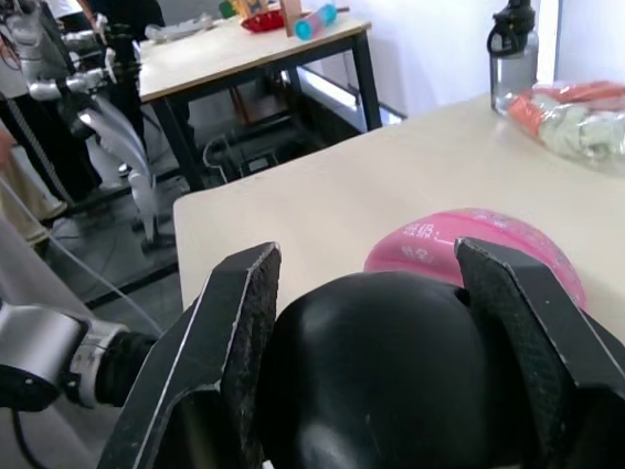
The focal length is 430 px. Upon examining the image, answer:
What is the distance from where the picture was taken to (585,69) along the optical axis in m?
0.790

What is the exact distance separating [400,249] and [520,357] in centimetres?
31.3

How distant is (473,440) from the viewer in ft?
0.204

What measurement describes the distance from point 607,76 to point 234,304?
923 millimetres

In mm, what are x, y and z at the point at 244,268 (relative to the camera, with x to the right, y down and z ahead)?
(-12, 6, 81)

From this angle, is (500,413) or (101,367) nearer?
(500,413)

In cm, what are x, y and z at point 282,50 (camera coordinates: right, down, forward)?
(-9.7, -59.1, 137.2)

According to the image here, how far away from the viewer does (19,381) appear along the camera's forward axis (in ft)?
1.130

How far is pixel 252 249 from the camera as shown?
0.305 ft

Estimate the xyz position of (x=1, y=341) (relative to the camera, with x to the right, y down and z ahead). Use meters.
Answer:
(-0.248, 0.085, 0.349)

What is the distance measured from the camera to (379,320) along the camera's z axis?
73mm

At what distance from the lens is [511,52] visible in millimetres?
712

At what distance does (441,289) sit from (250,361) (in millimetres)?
37

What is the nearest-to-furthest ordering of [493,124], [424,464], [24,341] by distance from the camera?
[424,464] → [24,341] → [493,124]

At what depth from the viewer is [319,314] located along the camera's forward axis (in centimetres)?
7.7

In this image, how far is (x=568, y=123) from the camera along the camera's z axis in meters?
0.608

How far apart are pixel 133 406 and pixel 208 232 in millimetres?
674

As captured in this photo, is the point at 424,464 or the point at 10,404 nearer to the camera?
the point at 424,464

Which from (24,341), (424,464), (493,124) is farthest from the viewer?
(493,124)

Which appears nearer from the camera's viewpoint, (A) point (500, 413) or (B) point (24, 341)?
(A) point (500, 413)

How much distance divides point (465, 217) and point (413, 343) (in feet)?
0.955

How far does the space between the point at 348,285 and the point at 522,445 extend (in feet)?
0.125

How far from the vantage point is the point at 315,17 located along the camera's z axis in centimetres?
143.4
